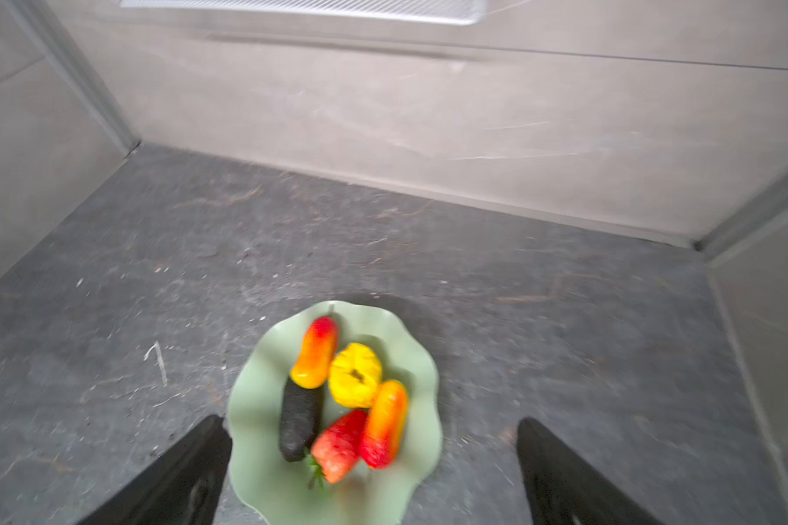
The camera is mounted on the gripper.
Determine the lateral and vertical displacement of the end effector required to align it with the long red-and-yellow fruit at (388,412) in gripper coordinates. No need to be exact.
right: 1 cm / down: 18 cm

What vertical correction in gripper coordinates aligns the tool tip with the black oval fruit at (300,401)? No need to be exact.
down: 19 cm

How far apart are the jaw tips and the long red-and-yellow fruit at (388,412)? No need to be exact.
24 cm

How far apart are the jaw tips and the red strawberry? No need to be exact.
26 cm

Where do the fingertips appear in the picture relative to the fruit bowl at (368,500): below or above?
above

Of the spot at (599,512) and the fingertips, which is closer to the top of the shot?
the fingertips

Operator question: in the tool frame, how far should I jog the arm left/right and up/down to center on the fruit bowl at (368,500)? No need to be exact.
left: 1 cm / down: 25 cm

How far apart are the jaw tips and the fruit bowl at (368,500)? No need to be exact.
27 cm

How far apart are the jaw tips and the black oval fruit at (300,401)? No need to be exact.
27 cm

